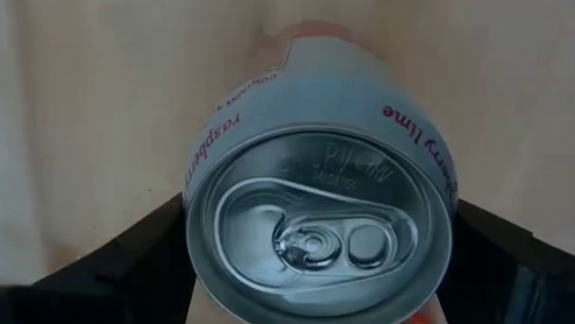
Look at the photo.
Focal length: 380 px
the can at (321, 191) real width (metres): 0.064
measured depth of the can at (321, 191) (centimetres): 8.0
